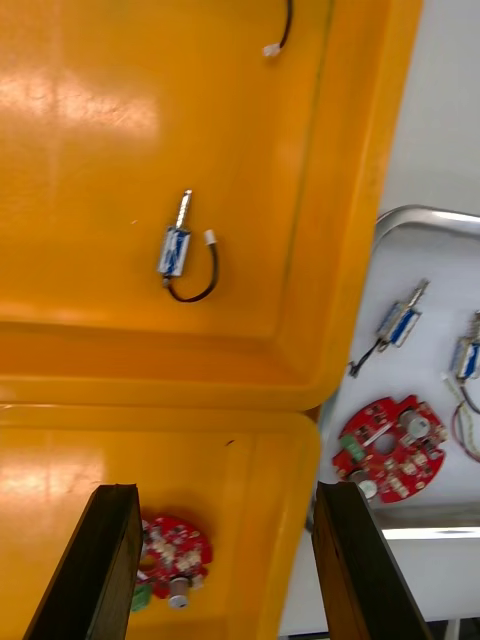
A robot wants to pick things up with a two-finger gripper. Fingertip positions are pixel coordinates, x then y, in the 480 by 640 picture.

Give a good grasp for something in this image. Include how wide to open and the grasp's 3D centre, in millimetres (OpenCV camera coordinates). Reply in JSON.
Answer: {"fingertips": [[380, 302], [417, 327]], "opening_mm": 38, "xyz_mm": [124, 4, 288]}

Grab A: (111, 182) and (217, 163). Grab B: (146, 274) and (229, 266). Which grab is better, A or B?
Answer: B

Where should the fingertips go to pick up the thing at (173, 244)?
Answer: [[141, 247], [231, 245]]

